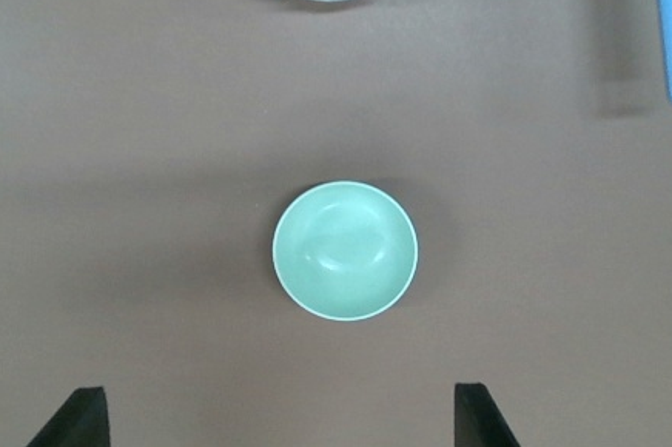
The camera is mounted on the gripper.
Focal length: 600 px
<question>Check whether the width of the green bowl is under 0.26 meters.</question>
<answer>yes</answer>
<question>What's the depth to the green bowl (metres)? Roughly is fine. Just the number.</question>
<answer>0.60</answer>
